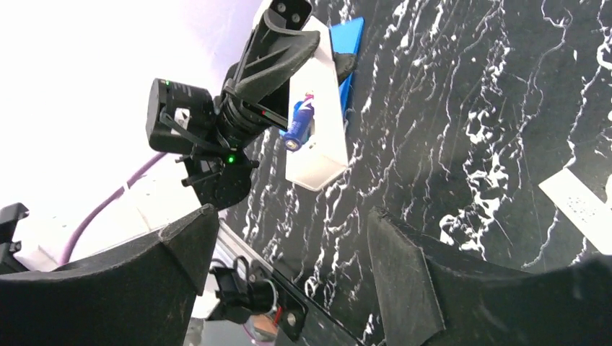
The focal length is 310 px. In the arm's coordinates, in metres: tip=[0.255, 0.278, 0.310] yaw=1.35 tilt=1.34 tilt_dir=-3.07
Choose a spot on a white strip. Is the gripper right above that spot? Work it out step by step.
White strip: at (576, 201)
Where the gripper would land: (513, 247)
Error right in the image ≈ 0.062 m
Error up in the image ≈ 0.038 m
Image right, in the arm's axes = (cos(yaw), sin(yaw)) = (cos(1.35), sin(1.35)) = (0.219, 0.976)
Image up, in the arm's axes = (-sin(yaw), cos(yaw)) = (-0.976, 0.219)
Move = error right × image right + error up × image up = 0.062 × (0.219, 0.976) + 0.038 × (-0.976, 0.219) = (-0.024, 0.069) m
Target = tip + move = (0.255, 0.278) + (-0.024, 0.069) = (0.231, 0.347) m
Length of the move = √((-0.024)² + 0.069²) = 0.073 m
Lined up (within 0.02 m)? 0.073 ≥ 0.02, so no
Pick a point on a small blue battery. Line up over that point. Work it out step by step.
Small blue battery: at (294, 137)
Where the gripper would land: (513, 247)
Error right in the image ≈ -0.005 m
Error up in the image ≈ 0.043 m
Image right, in the arm's axes = (cos(yaw), sin(yaw)) = (cos(1.35), sin(1.35)) = (0.219, 0.976)
Image up, in the arm's axes = (-sin(yaw), cos(yaw)) = (-0.976, 0.219)
Move = error right × image right + error up × image up = -0.005 × (0.219, 0.976) + 0.043 × (-0.976, 0.219) = (-0.043, 0.005) m
Target = tip + move = (0.255, 0.278) + (-0.043, 0.005) = (0.212, 0.283) m
Length of the move = √((-0.043)² + 0.005²) = 0.043 m
Already lined up (within 0.02 m)? 0.043 ≥ 0.02, so no
